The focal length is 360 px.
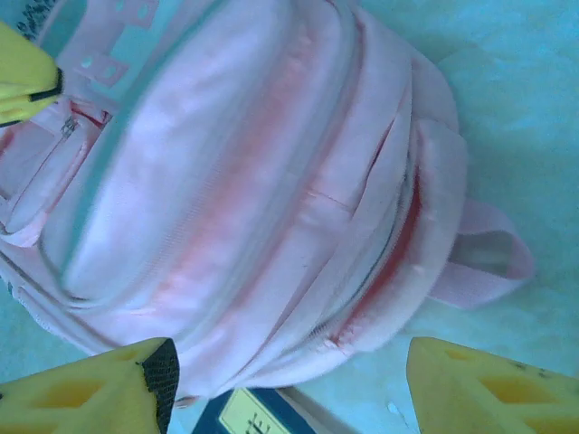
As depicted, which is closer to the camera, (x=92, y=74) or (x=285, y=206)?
(x=285, y=206)

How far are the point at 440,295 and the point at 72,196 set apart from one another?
258mm

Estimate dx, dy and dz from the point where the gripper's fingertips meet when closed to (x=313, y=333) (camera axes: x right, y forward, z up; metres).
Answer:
(0.012, 0.090, -0.023)

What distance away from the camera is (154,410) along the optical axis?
8.1cm

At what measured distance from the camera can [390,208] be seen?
18.2 centimetres

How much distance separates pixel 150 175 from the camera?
181mm

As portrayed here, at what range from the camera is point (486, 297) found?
204mm

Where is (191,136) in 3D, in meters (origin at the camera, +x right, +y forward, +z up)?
(-0.050, 0.180, 0.043)

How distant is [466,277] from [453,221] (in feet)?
0.157

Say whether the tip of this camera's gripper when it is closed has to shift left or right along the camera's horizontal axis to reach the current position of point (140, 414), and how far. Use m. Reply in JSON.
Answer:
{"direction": "left", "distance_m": 0.032}

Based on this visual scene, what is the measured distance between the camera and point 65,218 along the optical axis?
0.243 meters

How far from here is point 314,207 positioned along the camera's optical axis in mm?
182

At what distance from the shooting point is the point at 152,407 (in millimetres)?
80

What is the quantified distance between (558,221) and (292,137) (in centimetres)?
15.6

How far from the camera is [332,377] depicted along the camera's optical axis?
23.4 cm

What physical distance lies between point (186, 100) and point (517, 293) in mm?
208

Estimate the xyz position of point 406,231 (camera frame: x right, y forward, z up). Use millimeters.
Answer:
(62, 188, -5)

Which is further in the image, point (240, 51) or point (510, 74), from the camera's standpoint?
point (510, 74)

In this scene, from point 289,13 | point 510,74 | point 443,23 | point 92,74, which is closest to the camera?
point 289,13

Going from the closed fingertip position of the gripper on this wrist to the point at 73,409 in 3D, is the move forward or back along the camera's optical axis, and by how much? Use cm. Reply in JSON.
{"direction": "back", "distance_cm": 3.3}

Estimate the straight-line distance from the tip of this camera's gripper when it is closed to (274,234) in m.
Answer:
0.093

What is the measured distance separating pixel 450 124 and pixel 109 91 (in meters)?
0.279

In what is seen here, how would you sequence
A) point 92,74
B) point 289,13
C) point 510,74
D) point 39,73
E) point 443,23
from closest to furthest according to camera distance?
point 39,73 → point 289,13 → point 510,74 → point 443,23 → point 92,74

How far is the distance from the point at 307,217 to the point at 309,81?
7.2 centimetres

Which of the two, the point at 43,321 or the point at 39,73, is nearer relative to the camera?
the point at 39,73

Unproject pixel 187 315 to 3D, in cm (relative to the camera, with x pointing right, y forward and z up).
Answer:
(-5.2, 18.0, -4.8)

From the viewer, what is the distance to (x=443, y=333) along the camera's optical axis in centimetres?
20.9
